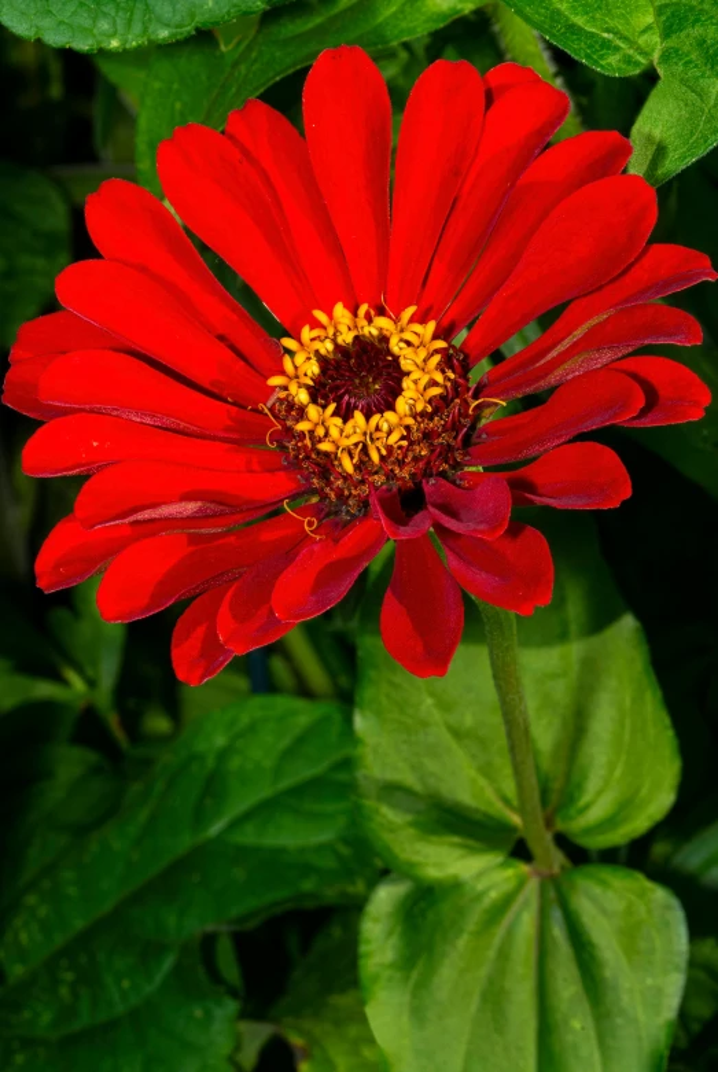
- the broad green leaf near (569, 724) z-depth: 236 millimetres
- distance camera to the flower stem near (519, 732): 209 millimetres
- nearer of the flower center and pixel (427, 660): pixel (427, 660)
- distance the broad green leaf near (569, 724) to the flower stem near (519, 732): 28 millimetres
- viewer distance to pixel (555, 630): 230 millimetres
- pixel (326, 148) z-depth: 204 millimetres
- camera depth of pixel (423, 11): 214 millimetres
